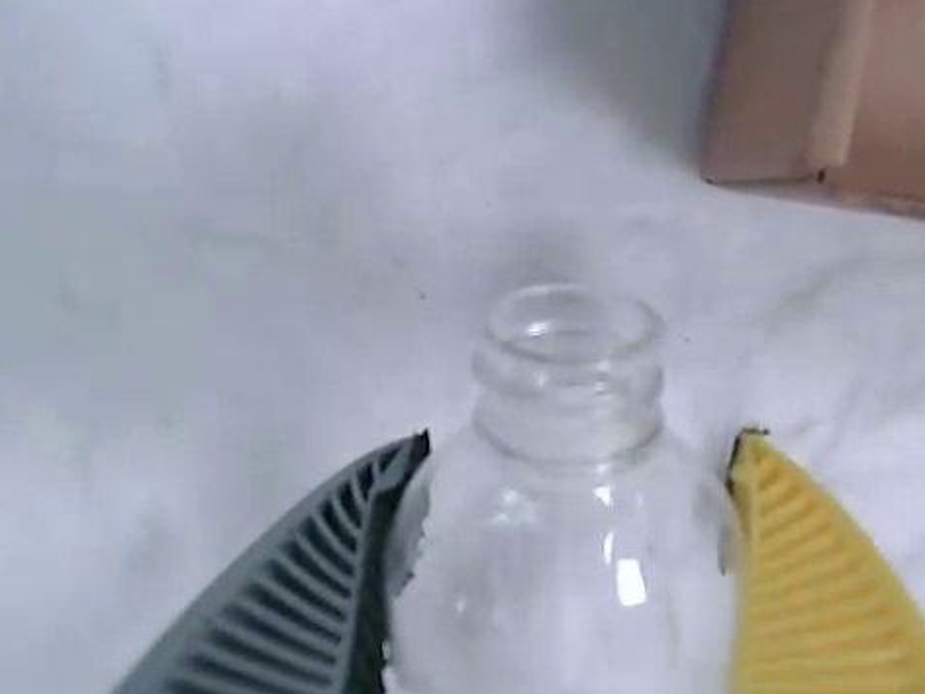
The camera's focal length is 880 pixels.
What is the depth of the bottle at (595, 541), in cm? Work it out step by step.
Actual size ≈ 4.3 cm
Edges: (390, 541), (730, 541)
Size in the image = 730 − 390 = 340 px
Depth = focal length × actual size ÷ size in the image = 880 × 4.3 ÷ 340 = 11.1 cm
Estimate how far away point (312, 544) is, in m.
0.106
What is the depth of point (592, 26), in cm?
15.0
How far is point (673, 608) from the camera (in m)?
0.108
